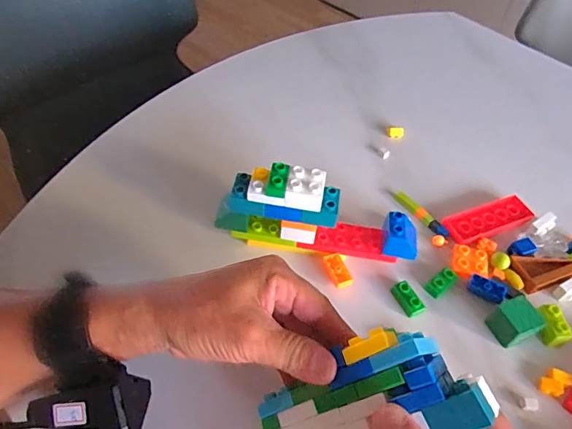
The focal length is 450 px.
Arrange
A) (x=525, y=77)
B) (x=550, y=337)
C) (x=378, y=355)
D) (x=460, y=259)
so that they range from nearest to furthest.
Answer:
(x=378, y=355), (x=550, y=337), (x=460, y=259), (x=525, y=77)

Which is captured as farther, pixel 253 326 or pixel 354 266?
pixel 354 266

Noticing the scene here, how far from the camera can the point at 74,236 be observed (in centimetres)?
44.6

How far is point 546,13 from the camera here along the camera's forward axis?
1001mm

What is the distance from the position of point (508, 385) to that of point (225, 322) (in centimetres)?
25.0

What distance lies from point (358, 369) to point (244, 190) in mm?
182

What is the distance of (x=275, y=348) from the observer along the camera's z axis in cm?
27.8

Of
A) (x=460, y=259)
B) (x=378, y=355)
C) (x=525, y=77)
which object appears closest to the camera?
(x=378, y=355)

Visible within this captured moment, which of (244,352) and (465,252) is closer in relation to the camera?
(244,352)

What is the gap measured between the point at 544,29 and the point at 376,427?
3.545 ft

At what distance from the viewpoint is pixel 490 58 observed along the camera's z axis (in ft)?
2.250

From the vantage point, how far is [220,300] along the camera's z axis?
28.6 centimetres

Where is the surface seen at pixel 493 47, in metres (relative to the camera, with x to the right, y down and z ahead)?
(0.320, -0.259, 0.695)

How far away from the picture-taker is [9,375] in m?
0.300

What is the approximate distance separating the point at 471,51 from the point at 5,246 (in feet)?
2.192

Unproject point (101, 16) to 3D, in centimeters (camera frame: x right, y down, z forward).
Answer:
(-17.2, -18.4, 41.8)

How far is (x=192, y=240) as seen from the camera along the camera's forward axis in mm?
465

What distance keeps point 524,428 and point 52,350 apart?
0.351 metres

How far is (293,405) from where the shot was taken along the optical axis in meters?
0.295

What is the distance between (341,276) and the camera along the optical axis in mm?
414

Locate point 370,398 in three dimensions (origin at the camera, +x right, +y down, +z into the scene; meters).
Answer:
(0.050, 0.109, 0.266)

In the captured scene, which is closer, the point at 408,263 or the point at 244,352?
the point at 244,352

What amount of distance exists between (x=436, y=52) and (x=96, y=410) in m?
0.636
